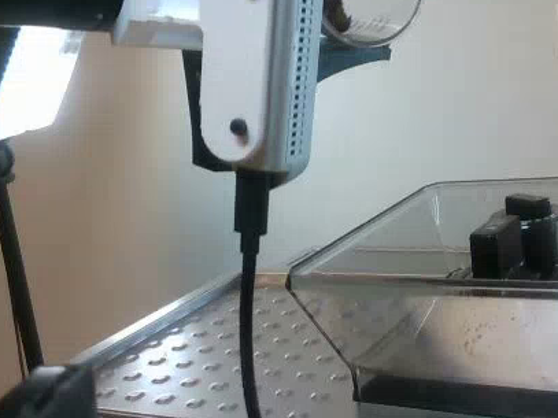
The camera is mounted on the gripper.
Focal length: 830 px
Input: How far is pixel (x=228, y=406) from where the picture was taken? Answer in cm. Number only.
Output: 35.8
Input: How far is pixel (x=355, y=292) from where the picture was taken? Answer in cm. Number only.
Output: 32.0
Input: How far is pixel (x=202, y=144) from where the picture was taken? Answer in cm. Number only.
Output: 29.7
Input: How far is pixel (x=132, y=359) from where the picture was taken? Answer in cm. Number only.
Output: 43.6
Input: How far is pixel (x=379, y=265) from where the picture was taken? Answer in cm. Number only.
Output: 37.5
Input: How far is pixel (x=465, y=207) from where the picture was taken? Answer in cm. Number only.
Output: 43.9
